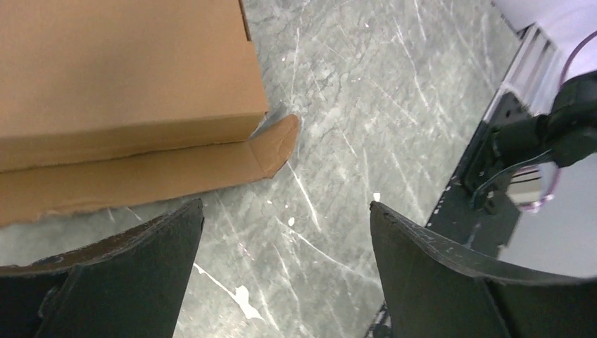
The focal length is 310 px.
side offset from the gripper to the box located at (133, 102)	left 10 cm
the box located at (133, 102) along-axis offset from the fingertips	8 cm
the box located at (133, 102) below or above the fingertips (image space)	above
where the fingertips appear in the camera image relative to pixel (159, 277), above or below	above
